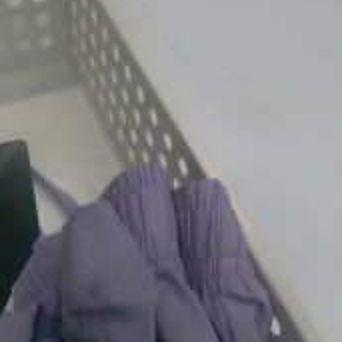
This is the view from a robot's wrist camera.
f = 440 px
Prompt: Say the depth of the purple cloth @ column 149, row 314. Measure in cm. A rough figure will do.
Response: 11 centimeters

Prompt: How far off is the purple cloth @ column 149, row 314 from the spot at pixel column 79, row 157? Measure in cm. A rough figure will do.
Response: 17 centimeters

Prompt: How far away from the viewer does the spot at pixel column 277, row 104 sit? Measure in cm. A rough figure will do.
Response: 32 centimeters

